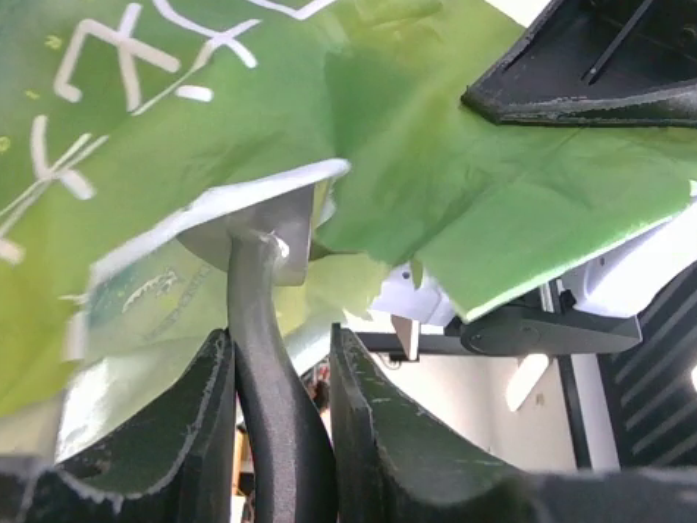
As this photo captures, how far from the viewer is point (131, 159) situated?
0.461 feet

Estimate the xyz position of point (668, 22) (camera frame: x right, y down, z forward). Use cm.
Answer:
(10.1, -7.6, 20.9)

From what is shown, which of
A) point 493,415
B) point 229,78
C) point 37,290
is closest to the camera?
point 37,290

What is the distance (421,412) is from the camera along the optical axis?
0.093m

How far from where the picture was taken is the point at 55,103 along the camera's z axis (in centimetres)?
14.5

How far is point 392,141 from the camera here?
6.72 inches

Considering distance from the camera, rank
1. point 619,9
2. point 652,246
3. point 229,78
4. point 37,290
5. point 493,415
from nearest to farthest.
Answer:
1. point 37,290
2. point 229,78
3. point 619,9
4. point 652,246
5. point 493,415

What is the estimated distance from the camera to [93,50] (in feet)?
0.489

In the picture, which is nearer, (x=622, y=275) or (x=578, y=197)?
(x=578, y=197)

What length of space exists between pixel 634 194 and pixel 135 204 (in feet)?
0.400

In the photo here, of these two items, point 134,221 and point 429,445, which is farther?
point 134,221

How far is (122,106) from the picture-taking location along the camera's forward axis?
14.5cm

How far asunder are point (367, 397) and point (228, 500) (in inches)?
1.27

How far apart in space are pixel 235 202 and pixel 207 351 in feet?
0.126

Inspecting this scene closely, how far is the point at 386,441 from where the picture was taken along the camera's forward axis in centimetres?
8.1

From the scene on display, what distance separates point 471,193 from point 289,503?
0.296 feet

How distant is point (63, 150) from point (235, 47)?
0.159 feet

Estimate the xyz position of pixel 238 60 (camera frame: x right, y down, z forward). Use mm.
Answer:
(-27, -49, 153)

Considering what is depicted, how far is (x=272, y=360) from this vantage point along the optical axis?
124mm

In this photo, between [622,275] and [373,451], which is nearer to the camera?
[373,451]

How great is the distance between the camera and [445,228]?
0.522 feet

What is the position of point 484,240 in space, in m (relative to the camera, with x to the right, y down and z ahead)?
(0.032, -0.005, 0.156)

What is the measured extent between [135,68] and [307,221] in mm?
56
